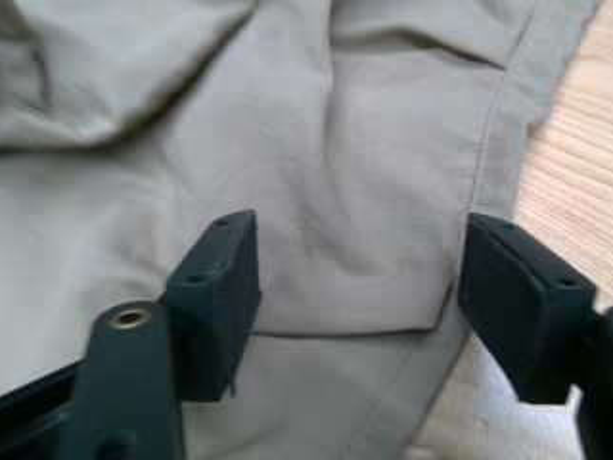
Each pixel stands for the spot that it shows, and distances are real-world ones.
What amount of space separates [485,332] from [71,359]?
3.47 inches

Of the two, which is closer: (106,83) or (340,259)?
(340,259)

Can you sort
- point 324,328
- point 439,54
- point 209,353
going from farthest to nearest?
point 439,54 > point 324,328 > point 209,353

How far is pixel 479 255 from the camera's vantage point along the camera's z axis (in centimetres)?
8.3

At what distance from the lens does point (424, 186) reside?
108 mm

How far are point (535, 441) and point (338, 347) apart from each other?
0.052 metres

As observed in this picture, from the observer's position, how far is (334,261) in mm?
99

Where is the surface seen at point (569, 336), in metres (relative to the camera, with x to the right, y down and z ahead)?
(0.044, 0.018, 0.066)

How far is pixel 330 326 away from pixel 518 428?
0.051 m

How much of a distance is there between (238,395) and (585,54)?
0.555 ft

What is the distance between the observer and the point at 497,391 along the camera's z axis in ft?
0.324

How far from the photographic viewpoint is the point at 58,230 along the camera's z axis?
112 millimetres

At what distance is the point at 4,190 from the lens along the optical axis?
0.401ft

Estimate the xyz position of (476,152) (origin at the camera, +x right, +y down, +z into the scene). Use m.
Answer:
(0.048, -0.022, 0.114)

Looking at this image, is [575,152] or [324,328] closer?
[324,328]

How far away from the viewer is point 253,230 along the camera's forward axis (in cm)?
9.4

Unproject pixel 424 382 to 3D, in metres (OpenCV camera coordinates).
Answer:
(0.028, 0.036, 0.097)

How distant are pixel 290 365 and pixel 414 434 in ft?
0.099

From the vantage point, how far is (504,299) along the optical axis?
2.97 inches

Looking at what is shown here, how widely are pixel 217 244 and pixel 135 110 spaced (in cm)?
6.8

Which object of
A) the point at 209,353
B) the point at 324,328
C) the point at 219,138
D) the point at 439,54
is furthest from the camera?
the point at 439,54

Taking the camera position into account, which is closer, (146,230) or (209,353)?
(209,353)

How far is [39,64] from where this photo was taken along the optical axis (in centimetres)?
13.0
